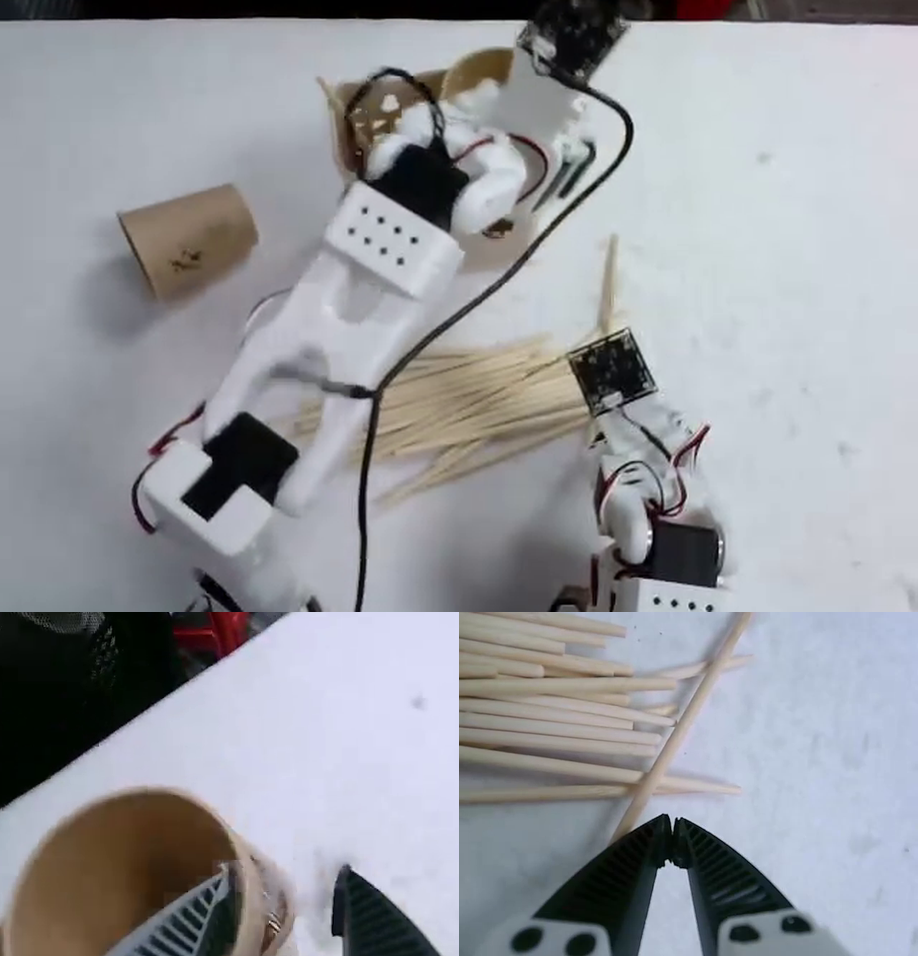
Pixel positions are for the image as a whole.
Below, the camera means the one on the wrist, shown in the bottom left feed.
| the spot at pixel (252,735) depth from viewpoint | 13.1 inches |
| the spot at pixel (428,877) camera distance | 10.2 inches |
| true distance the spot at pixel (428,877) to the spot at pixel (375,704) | 4.9 inches |
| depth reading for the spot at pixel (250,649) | 14.5 inches |
